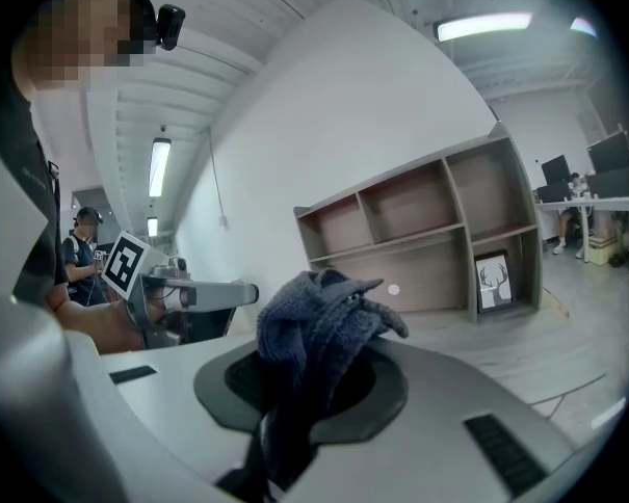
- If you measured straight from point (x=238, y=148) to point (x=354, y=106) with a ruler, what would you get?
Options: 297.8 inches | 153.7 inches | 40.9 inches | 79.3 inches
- 40.9 inches
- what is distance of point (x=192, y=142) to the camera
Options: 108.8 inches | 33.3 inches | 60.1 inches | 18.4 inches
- 60.1 inches
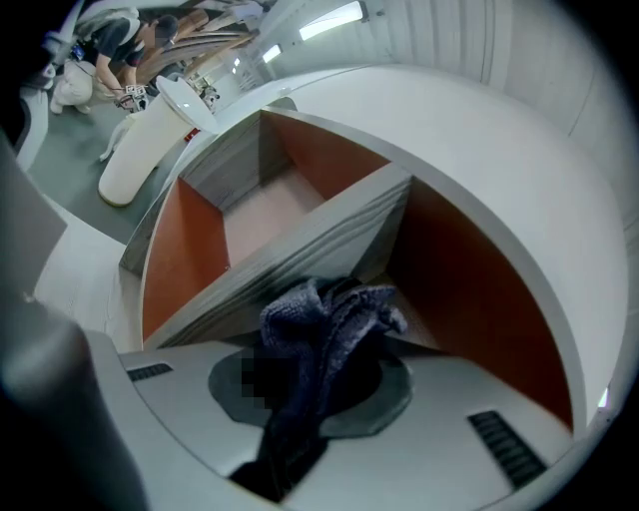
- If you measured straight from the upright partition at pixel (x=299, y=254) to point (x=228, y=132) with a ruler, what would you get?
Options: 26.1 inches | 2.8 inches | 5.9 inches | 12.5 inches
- 12.5 inches
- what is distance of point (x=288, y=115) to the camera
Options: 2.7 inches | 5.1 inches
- 5.1 inches
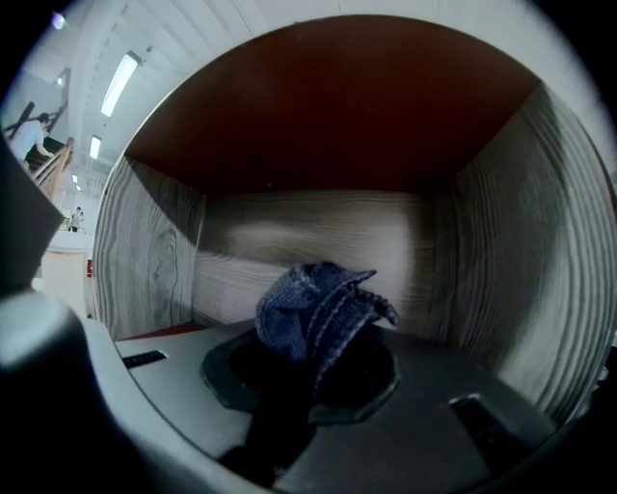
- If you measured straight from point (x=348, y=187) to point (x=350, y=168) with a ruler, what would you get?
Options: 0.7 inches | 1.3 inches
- 1.3 inches
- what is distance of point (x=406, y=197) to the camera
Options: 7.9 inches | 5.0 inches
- 5.0 inches
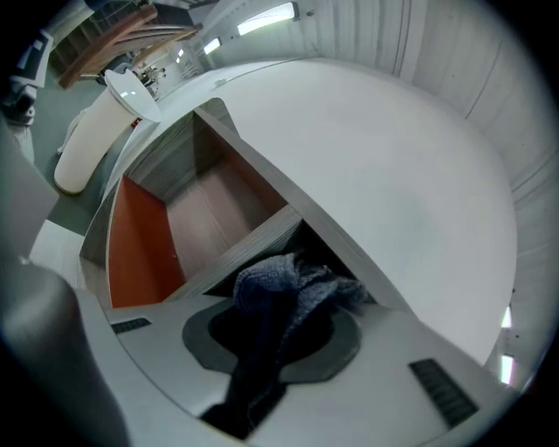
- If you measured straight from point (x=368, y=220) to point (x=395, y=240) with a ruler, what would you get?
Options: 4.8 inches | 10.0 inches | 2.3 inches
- 2.3 inches
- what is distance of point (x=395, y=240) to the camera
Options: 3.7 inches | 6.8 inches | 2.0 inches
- 6.8 inches
